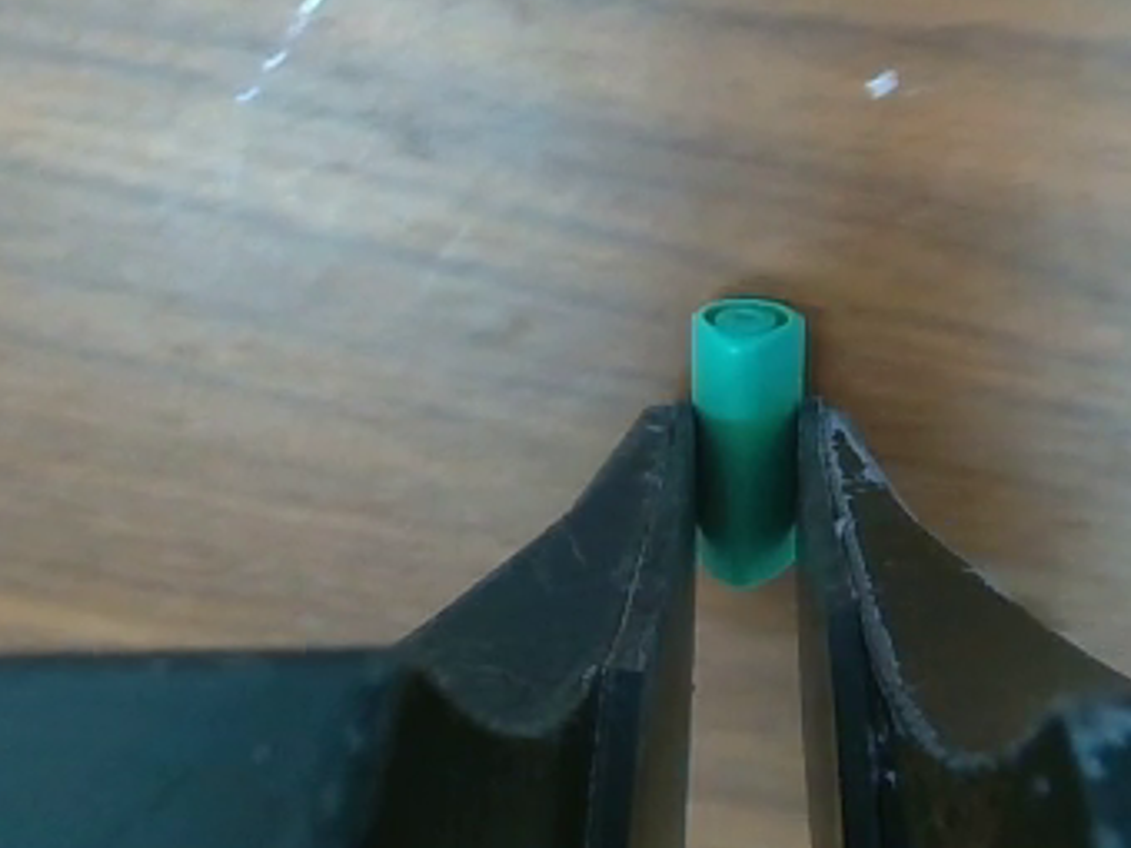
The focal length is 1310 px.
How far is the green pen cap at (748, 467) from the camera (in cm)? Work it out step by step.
Real span ≈ 3.2 cm
Endpoints: (748, 300), (748, 586)
Apparent span = 586 - 300 = 286 px
Depth = focal length · real span / apparent span = 1310 · 3.2 / 286 = 14.7 cm
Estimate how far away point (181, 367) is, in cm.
16.0
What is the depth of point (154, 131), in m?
0.150
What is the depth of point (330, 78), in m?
0.145
